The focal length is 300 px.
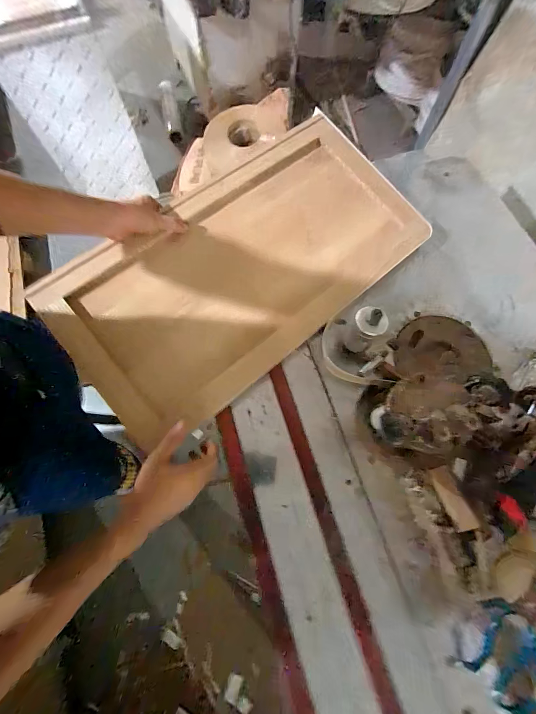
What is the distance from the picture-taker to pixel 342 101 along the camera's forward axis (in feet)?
6.867

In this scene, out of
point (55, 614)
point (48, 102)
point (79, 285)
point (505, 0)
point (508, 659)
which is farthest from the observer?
point (48, 102)

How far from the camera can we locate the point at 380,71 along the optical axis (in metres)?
2.040

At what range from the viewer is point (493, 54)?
989mm

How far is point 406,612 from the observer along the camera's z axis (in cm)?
42.9

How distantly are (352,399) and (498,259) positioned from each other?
0.484 m

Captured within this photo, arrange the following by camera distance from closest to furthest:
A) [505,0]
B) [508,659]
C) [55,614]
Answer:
[55,614] → [508,659] → [505,0]

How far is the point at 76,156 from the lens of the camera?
140.6cm

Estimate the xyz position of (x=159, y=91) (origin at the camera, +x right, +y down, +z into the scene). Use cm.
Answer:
(-72.0, -175.6, 196.0)

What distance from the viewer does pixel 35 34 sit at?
102.0 centimetres

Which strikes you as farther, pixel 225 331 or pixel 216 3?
pixel 216 3

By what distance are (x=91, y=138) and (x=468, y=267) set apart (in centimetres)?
165.8

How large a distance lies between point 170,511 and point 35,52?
1.587 metres

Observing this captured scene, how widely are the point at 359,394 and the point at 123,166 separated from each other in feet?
5.512

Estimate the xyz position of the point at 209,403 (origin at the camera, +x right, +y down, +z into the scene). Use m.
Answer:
(-0.107, 0.085, 0.538)

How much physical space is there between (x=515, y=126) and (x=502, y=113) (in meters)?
0.065

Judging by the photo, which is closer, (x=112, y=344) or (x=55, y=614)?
(x=55, y=614)

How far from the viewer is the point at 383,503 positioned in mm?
509

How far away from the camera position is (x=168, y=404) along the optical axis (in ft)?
1.743

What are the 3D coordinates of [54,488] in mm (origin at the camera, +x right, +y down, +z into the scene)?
(-357, 221, 497)

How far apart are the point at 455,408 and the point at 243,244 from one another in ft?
1.606

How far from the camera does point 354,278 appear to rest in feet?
2.038

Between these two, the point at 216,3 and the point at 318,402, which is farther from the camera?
the point at 216,3
